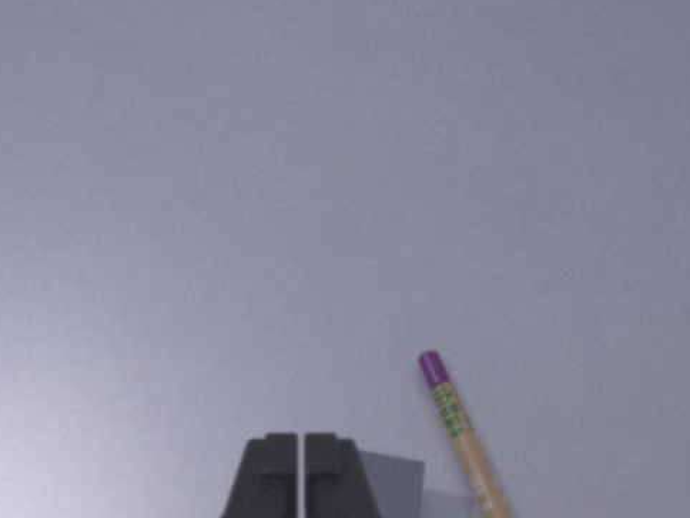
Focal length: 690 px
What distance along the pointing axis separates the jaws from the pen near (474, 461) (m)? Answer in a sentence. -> The approach-axis offset between the TCP and the pen near (474, 461) is 0.106 meters.
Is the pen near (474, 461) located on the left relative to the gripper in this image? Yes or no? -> no
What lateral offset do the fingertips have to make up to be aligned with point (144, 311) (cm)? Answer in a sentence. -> For the fingers to line up with point (144, 311), the hand should shift 6.8 centimeters to the left.
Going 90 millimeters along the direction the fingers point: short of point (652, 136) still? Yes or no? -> yes
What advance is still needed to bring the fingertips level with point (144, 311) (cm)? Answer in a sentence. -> Moving straight along its axis, the tool tip reaches the level of point (144, 311) after 16.7 centimeters.
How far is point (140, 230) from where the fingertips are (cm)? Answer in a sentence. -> The Euclidean distance from the gripper fingertips to point (140, 230) is 21.3 centimeters.
